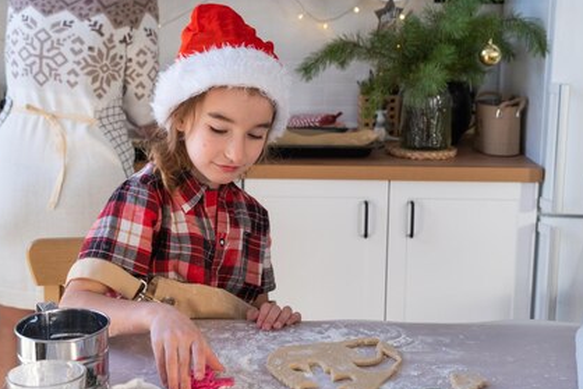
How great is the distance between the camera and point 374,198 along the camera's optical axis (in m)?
2.44

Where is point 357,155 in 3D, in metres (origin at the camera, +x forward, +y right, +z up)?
(2.49, 0.20, 0.12)

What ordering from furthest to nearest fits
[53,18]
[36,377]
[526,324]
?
[53,18] > [526,324] > [36,377]

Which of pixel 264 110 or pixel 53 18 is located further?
pixel 53 18

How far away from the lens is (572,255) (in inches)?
95.7

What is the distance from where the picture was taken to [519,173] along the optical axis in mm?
2399

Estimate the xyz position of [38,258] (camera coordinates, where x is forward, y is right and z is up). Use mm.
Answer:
(1403, -431, -109)

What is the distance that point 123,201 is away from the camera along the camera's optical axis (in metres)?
1.34

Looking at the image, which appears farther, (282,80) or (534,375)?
(282,80)

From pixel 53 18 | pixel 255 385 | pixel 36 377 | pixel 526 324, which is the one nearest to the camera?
pixel 36 377

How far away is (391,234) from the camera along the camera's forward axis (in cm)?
246

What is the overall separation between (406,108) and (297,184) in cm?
41

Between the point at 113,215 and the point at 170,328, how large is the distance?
1.18 feet

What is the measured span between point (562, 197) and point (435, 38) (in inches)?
22.8

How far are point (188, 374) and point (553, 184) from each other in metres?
1.64

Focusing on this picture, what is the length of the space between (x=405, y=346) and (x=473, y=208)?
1334mm

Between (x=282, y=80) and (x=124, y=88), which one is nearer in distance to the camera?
(x=282, y=80)

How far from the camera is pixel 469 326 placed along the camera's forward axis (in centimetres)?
126

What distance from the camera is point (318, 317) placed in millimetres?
2542

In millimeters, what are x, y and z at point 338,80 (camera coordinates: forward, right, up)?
(2920, 164, 403)

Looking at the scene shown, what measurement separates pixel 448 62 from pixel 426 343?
4.35ft

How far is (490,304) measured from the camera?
8.21 ft

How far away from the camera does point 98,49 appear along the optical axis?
6.27 feet
